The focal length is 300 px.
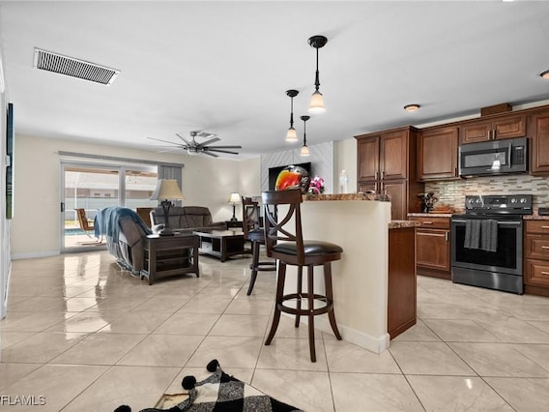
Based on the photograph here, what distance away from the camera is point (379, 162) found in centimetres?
482

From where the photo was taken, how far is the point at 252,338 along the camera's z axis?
2.20 metres

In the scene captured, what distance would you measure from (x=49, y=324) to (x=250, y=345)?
67.1 inches

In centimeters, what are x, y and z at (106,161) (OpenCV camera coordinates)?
(-367, -97, 686)

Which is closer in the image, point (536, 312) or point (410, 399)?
point (410, 399)

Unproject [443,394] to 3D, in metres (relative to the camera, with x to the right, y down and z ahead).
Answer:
(0.87, 0.97, 1.53)

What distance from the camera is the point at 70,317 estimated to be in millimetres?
2689

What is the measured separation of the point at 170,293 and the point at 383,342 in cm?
234

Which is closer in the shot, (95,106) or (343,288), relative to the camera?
(343,288)

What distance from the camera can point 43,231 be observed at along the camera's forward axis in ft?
20.1

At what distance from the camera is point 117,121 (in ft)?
16.1

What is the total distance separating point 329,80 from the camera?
3207mm

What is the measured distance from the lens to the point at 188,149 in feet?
17.3

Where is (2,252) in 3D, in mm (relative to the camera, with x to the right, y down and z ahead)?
(-2194, 379, 2565)

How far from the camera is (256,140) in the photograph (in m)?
6.30

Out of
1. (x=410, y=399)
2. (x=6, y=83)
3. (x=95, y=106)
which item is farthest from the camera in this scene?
(x=95, y=106)

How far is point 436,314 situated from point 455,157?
243 cm

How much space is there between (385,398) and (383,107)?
3.59 meters

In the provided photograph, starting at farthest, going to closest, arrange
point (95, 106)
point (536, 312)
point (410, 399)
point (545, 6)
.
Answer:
point (95, 106) → point (536, 312) → point (545, 6) → point (410, 399)

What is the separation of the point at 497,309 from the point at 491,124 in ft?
7.76

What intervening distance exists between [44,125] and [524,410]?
6663 mm

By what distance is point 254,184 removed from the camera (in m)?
8.42

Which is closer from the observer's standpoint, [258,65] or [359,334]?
[359,334]
